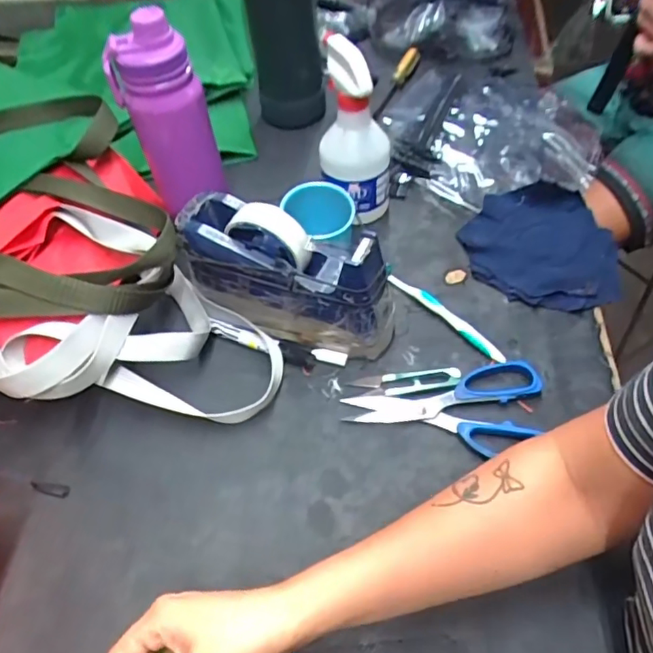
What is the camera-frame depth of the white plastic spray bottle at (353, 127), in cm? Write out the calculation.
Edges: (361, 51), (356, 223)
True span across the line of sight ~ 18.4 cm
Span in pixels = sqrt((361 - 356)**2 + (223 - 51)**2) = 172 px
Focal length ~ 540 px
Depth = focal length * true span / span in pixels = 540 * 18.4 / 172 = 57.8 cm
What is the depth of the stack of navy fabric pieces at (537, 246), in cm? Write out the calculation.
Edges: (460, 244), (616, 244)
True span across the line of sight ~ 16.9 cm
Span in pixels = 616 - 460 = 156 px
Depth = focal length * true span / span in pixels = 540 * 16.9 / 156 = 58.5 cm
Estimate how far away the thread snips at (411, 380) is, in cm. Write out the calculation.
Edges: (350, 386), (461, 375)
True span across the line of sight ~ 10.2 cm
Span in pixels = sqrt((461 - 350)**2 + (386 - 375)**2) = 112 px
Depth = focal length * true span / span in pixels = 540 * 10.2 / 112 = 49.2 cm
